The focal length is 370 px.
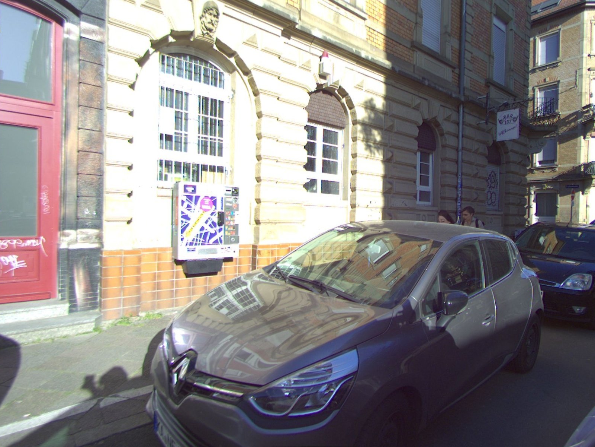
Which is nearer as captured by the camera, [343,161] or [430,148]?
[343,161]

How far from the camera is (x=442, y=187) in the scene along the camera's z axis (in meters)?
9.79

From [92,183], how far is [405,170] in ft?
21.1

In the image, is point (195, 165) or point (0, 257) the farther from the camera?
point (195, 165)

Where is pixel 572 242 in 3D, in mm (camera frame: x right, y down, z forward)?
(5719, 385, 7419)

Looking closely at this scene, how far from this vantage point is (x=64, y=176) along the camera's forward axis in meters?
4.63

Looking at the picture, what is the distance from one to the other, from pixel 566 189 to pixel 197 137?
25.7m

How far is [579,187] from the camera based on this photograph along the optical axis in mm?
22519

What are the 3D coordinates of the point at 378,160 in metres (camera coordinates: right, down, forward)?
(1.77, -1.32, 7.99)

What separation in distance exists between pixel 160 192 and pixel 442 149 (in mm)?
7506

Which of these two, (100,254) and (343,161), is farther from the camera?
(343,161)

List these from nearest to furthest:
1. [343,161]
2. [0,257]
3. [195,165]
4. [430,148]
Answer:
[0,257] → [195,165] → [343,161] → [430,148]

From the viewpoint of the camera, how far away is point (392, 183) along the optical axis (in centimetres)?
814

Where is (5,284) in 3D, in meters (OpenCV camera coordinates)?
(-3.40, 0.68, 4.47)

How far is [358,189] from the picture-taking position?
766 cm

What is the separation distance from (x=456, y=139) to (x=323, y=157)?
457 centimetres

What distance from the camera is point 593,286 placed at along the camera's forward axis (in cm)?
502

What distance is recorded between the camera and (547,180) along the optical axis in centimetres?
2393

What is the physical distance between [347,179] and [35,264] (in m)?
5.39

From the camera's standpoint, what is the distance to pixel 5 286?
14.7 feet

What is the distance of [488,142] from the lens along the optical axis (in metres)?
10.9

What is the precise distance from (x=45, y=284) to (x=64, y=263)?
41 cm

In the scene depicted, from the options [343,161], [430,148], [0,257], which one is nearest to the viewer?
[0,257]
